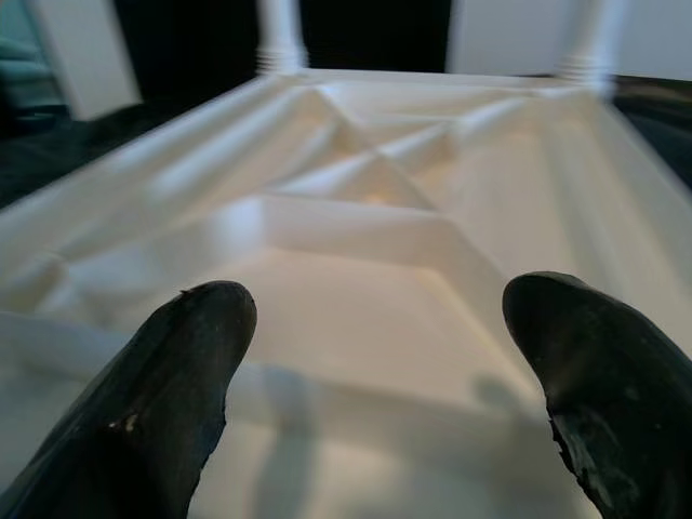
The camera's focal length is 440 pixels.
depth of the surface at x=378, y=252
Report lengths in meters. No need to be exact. Its depth is about 0.21 m.
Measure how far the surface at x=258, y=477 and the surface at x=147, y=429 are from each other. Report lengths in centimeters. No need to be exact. roughly 8 cm
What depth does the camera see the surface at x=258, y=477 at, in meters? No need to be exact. I'd estimate 0.13 m.
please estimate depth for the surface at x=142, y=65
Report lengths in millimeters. Close to 849 mm.
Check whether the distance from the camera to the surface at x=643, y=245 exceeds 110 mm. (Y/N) Y
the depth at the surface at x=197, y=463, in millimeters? About 72 mm.
